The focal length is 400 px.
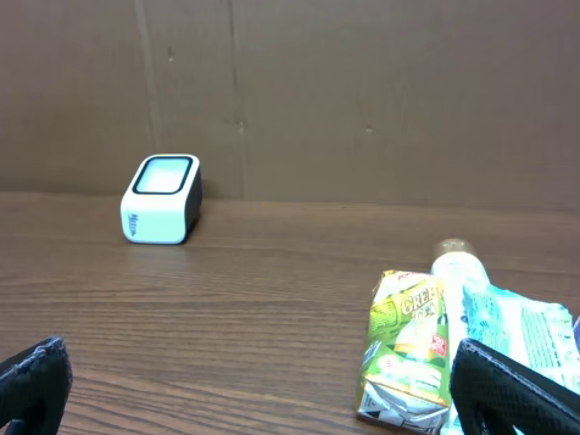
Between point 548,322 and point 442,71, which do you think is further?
point 442,71

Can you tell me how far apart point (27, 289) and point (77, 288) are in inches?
2.28

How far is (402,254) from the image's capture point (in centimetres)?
49.3

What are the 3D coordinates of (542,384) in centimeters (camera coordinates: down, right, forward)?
(2.9, 4.4, 7.3)

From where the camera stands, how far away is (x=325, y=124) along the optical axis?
1.927 feet

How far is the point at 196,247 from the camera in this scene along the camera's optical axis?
1.671 ft

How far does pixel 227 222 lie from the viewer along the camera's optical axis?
1.887ft

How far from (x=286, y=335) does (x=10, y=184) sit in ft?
2.211

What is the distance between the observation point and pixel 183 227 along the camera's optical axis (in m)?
0.506

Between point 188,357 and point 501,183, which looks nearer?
point 188,357

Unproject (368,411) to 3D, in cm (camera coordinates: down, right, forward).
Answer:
(13.3, 5.3, 27.6)

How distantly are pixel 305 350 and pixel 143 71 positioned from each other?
483 mm

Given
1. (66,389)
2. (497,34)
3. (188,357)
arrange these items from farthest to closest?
(497,34)
(188,357)
(66,389)

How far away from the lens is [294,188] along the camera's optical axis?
2.094 ft

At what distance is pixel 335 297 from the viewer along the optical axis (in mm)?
415

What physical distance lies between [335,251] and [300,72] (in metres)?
0.258

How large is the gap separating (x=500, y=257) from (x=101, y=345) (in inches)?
17.52

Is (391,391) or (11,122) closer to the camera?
(391,391)

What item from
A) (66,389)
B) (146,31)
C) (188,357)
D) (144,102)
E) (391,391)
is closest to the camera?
(66,389)

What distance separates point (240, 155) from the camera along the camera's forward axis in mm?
626

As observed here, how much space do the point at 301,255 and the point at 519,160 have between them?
0.337 m

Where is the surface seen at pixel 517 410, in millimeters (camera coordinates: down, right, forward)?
(35, 41, 75)

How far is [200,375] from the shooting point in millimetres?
321
